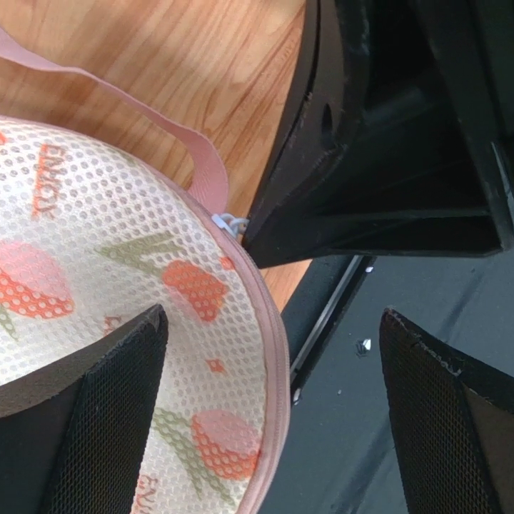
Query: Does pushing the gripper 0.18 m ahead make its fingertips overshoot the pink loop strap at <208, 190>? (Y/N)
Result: Y
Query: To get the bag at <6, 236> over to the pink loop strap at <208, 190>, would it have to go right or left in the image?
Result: Right
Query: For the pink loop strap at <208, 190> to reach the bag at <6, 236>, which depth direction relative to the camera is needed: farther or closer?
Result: Closer
